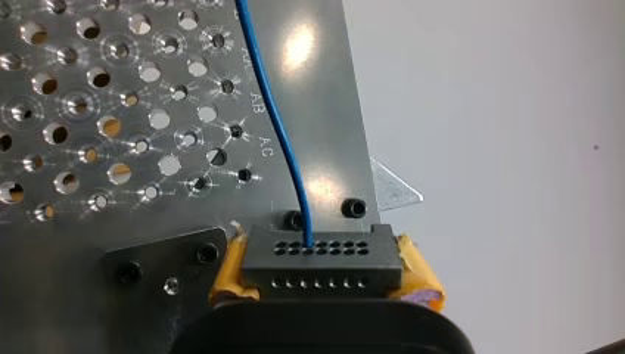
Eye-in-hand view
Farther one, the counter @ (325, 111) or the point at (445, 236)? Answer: The point at (445, 236)
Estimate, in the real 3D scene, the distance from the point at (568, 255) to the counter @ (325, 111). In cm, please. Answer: 19.5 cm
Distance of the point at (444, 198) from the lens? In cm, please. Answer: 25.7 cm
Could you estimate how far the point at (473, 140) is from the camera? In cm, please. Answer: 26.1 cm
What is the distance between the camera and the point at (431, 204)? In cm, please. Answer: 25.4 cm
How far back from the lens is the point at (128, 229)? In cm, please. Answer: 18.7 cm
